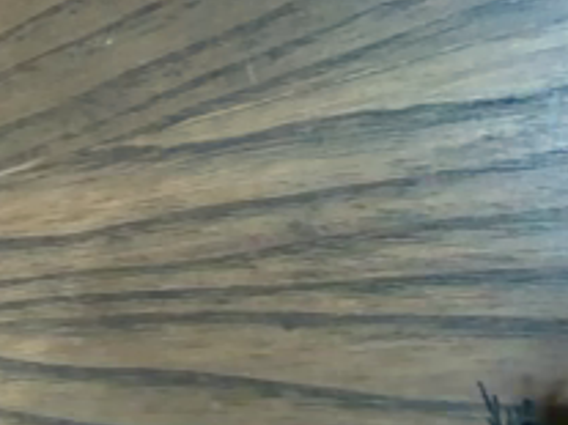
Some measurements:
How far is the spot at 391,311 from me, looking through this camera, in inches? I'd say 4.7 in.
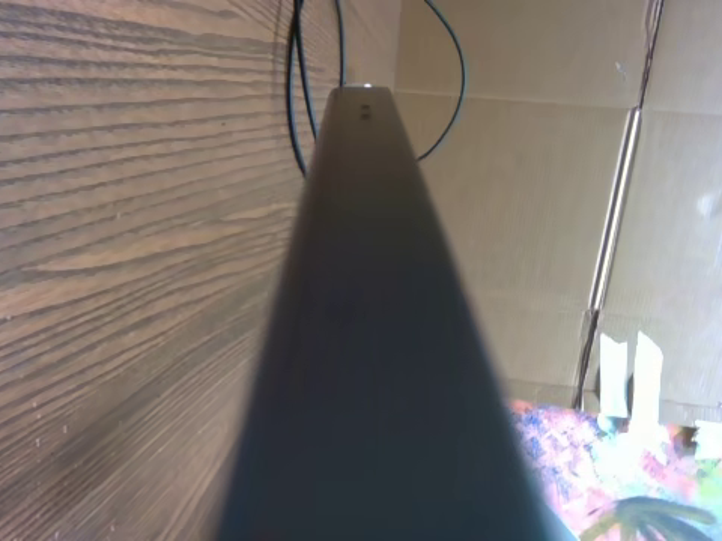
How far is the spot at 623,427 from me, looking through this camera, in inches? I'd say 39.8 in.
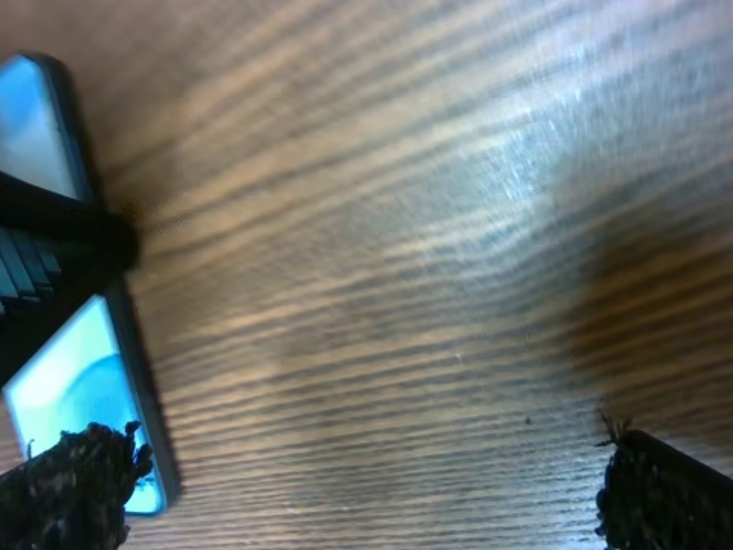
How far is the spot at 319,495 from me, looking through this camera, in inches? I'd say 5.7 in.
